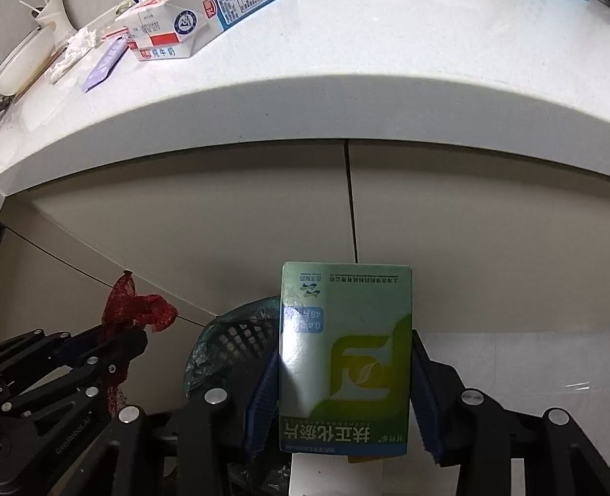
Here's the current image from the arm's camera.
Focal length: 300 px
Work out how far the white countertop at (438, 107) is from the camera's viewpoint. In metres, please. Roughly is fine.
The camera is 0.11 m from the white countertop at (438, 107).

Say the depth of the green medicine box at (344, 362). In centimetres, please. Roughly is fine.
The camera is 10 cm from the green medicine box at (344, 362).

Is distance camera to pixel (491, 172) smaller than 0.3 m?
Yes

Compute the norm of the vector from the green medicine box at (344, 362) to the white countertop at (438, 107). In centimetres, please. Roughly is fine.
The distance is about 11 cm.

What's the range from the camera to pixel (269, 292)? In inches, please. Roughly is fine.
I'd estimate 20 in.

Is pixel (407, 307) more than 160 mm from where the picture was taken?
No

